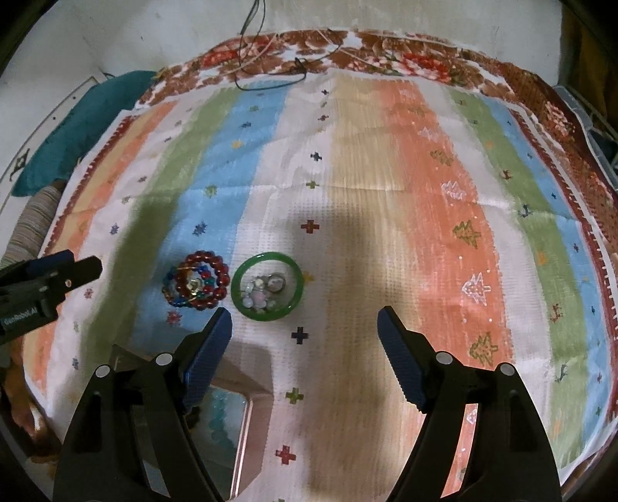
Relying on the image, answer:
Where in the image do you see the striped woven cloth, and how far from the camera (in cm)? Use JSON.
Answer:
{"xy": [347, 185], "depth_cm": 28.1}

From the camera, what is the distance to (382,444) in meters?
0.146

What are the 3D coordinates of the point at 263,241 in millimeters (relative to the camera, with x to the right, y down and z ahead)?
(-49, -12, 255)

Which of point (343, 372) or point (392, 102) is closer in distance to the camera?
point (343, 372)

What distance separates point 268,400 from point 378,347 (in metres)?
0.108

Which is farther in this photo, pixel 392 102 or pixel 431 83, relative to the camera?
pixel 431 83

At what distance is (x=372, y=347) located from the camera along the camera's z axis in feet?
0.631

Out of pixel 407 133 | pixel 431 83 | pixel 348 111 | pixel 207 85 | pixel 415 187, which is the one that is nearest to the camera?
pixel 415 187

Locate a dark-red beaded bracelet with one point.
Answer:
(197,285)

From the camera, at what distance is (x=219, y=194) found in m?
0.299

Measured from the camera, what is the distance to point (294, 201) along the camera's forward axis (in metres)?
0.276

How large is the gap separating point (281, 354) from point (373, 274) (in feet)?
0.379

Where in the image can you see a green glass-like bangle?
(267, 287)

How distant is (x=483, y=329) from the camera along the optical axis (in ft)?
0.609

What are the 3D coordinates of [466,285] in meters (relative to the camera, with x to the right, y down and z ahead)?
(0.168, 0.035, 0.210)

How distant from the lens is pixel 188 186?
1.043 feet

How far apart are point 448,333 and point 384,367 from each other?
72 mm

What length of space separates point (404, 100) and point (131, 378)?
1.813 ft

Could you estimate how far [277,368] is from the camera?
193 mm

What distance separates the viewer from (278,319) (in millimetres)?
214
